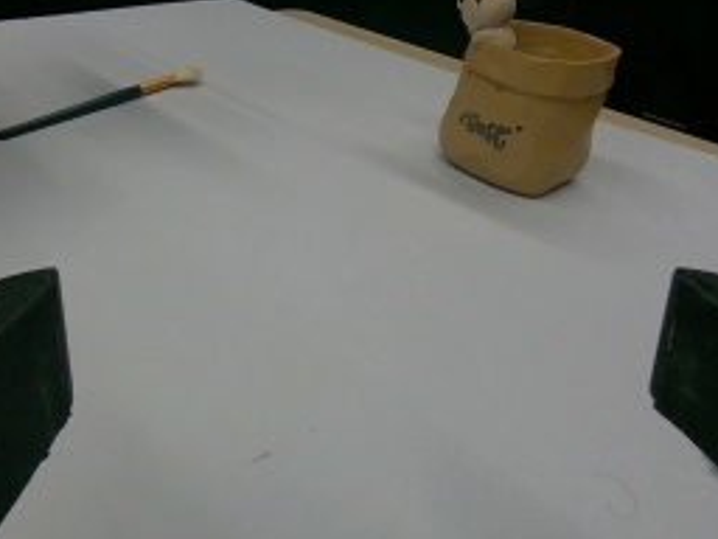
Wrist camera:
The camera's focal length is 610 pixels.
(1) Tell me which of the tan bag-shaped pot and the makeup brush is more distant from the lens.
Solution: the makeup brush
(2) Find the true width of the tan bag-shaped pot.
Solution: approx. 2.9in
